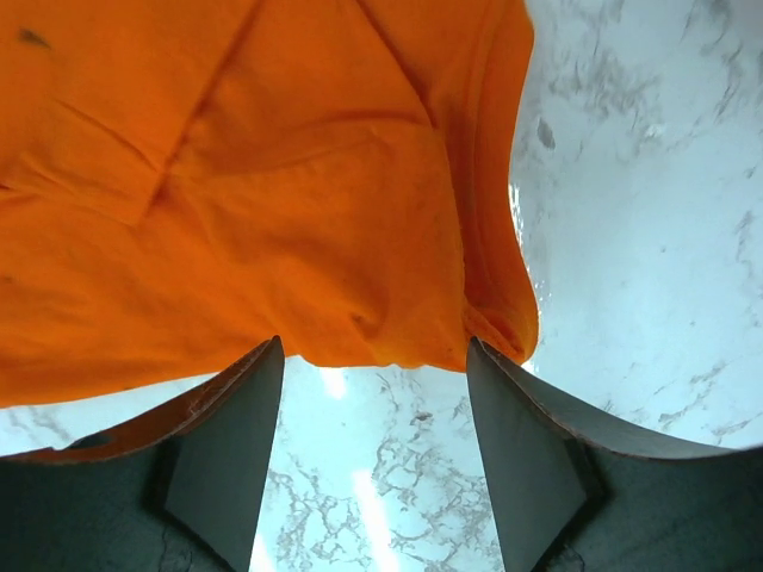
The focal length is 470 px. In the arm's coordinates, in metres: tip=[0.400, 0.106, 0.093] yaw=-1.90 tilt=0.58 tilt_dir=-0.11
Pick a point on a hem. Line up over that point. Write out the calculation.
Hem: pixel (394, 358)
Going straight down, the gripper lands at: (390, 305)
Gap right in the picture ~ 0.001 m
Gap up in the picture ~ -0.023 m
Picture right, in the arm's axes = (cos(yaw), sin(yaw)) = (cos(-1.90), sin(-1.90)) = (-0.323, -0.946)
Picture up, in the arm's axes = (-sin(yaw), cos(yaw)) = (0.946, -0.323)
Move = gap right * picture right + gap up * picture up = 0.001 * (-0.323, -0.946) + (-0.023) * (0.946, -0.323) = (-0.022, 0.006) m
New position = tip + move = (0.400, 0.106) + (-0.022, 0.006) = (0.378, 0.112) m
Length of the move = sqrt((-0.022)**2 + 0.006**2) = 0.023 m
Already lined up (within 0.02 m)? 0.023 >= 0.02, so no
